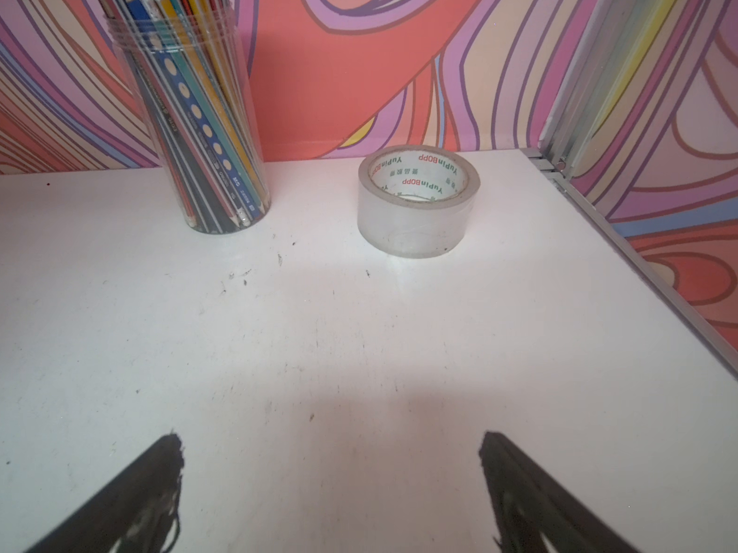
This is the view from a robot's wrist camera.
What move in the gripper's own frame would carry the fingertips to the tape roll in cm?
Right by 8.2 centimetres; up by 2.2 centimetres; forward by 25.1 centimetres
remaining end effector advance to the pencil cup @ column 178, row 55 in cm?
17.4 centimetres
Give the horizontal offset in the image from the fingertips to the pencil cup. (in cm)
Left by 10.1 centimetres
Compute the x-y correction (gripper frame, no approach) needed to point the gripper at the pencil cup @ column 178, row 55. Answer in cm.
Left by 10.1 centimetres; up by 11.4 centimetres
